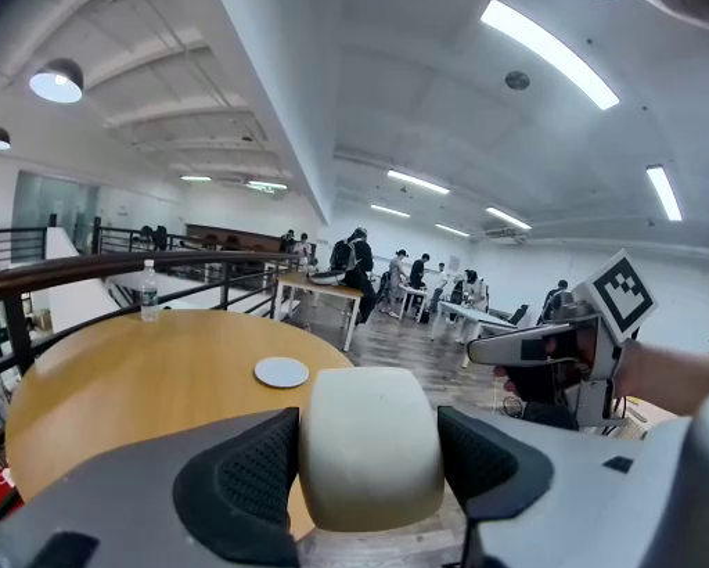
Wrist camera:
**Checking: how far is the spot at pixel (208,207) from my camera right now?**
I'd estimate 6.43 m.

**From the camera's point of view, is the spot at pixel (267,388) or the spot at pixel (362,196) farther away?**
The farther one is the spot at pixel (362,196).

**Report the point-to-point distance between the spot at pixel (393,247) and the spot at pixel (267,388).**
Estimated: 6.52 m.

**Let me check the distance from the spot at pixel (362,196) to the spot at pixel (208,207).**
I'd say 5.31 m.

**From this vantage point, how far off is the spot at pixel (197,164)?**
5.67 m.

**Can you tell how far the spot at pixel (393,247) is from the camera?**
Its depth is about 6.66 m.

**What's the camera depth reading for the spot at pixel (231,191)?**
6.51 m from the camera.

